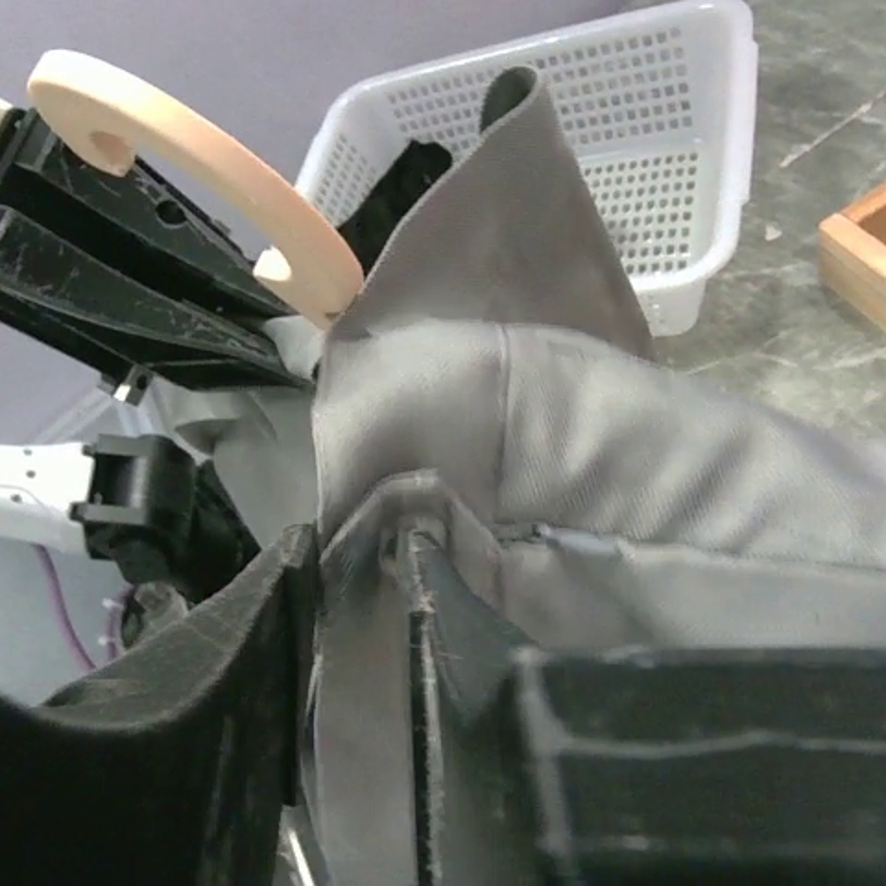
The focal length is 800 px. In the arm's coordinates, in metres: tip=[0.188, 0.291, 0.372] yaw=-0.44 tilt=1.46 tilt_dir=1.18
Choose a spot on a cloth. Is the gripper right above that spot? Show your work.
Cloth: at (656, 517)
Where the gripper would land: (387, 564)
Offset right in the image ≈ 0.049 m
Offset up in the image ≈ 0.019 m
Image right, in the arm's axes = (cos(yaw), sin(yaw)) = (cos(-0.44), sin(-0.44)) = (0.905, -0.426)
Image up, in the arm's axes = (-sin(yaw), cos(yaw)) = (0.426, 0.905)
Move = offset right × image right + offset up × image up = 0.049 × (0.905, -0.426) + 0.019 × (0.426, 0.905) = (0.052, -0.004) m
Target = tip + move = (0.188, 0.291) + (0.052, -0.004) = (0.240, 0.287) m
Distance to move = √(0.052² + (-0.004)²) = 0.052 m
Lined up (within 0.02 m)? 0.052 ≥ 0.02, so no
